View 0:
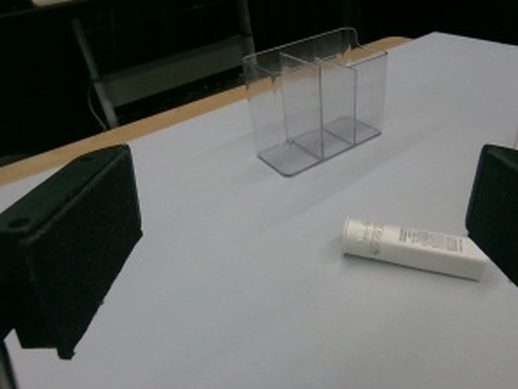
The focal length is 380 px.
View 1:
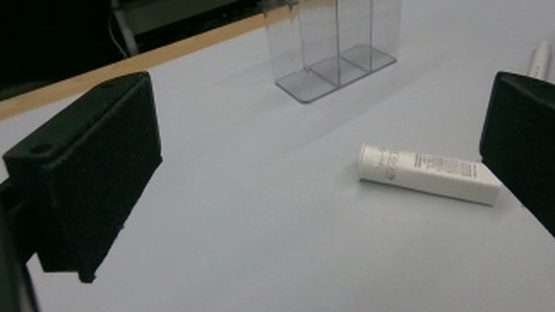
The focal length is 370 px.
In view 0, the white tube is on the right.
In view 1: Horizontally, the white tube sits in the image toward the right.
